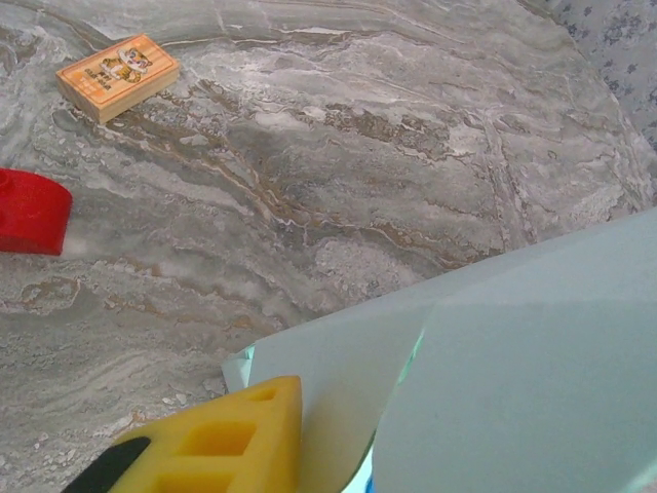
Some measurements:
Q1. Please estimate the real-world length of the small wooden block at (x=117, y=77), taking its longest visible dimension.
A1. 6.1 centimetres

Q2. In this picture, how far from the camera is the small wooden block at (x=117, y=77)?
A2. 22.2 centimetres

